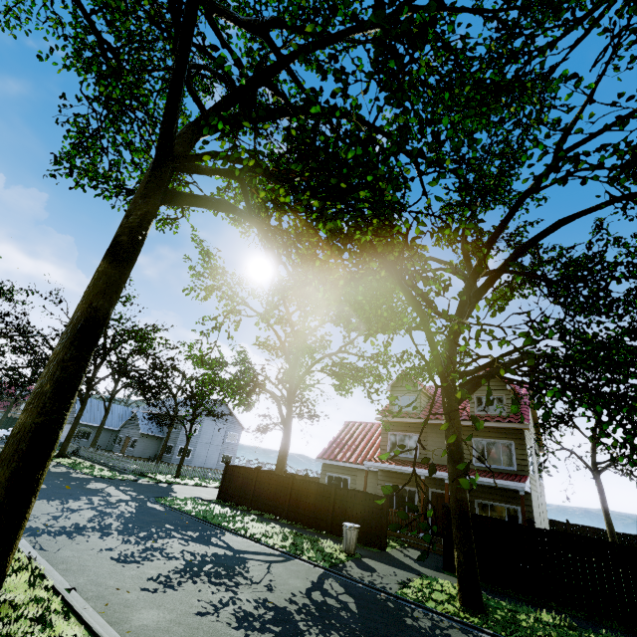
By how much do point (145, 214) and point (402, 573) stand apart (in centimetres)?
1322

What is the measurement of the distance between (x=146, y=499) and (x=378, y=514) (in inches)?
470

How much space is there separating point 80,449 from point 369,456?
103 feet

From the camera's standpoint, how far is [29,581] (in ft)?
19.0

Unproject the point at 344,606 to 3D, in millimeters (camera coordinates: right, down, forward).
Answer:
(619, 6760, 7473)

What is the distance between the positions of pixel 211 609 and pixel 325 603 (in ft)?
9.05

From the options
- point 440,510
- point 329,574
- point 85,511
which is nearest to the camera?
point 329,574

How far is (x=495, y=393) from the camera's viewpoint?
708 inches

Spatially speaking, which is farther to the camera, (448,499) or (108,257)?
(448,499)

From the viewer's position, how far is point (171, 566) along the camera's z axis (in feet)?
26.3

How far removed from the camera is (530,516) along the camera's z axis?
1491cm

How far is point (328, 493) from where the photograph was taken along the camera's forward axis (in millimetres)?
15992

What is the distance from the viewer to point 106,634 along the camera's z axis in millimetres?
4824

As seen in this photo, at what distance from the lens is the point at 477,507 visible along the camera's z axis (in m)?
16.2

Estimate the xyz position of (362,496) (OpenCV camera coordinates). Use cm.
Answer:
(208, 835, 1496)

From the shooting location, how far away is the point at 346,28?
9555 millimetres

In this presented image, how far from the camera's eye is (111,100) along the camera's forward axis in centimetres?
1342

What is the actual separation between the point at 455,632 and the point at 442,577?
4449mm

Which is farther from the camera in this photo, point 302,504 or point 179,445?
point 179,445

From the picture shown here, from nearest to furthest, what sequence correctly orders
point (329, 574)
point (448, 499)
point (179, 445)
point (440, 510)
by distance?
point (329, 574) < point (448, 499) < point (440, 510) < point (179, 445)

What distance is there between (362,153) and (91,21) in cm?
1378

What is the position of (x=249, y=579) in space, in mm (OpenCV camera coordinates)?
(-1753, 6620, 8070)
